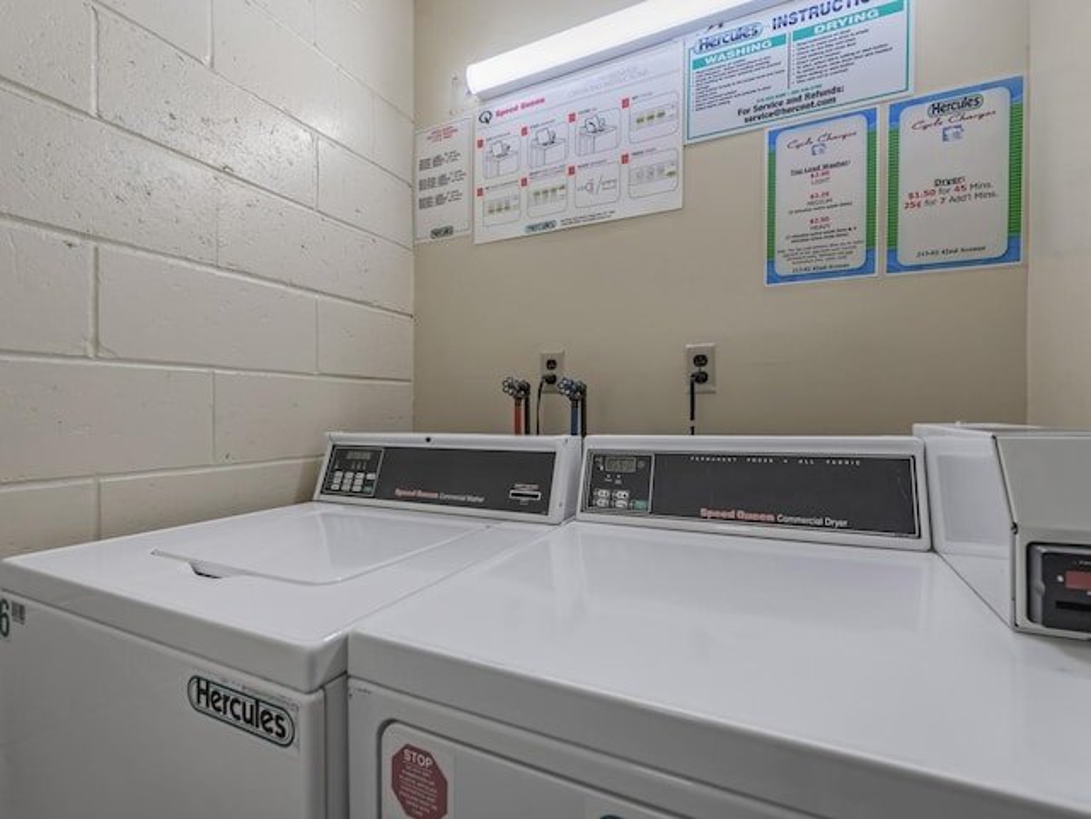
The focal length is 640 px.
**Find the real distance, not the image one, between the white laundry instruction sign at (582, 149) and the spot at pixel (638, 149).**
about 0.16 metres

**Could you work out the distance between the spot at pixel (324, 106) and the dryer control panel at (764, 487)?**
about 1.44 metres

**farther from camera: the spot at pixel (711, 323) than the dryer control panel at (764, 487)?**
yep

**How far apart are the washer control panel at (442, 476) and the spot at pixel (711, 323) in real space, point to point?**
about 0.75 metres

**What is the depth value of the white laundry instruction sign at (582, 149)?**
about 1.72 metres

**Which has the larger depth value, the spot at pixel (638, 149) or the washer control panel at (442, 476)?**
the spot at pixel (638, 149)

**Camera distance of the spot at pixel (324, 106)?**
about 1.66 metres

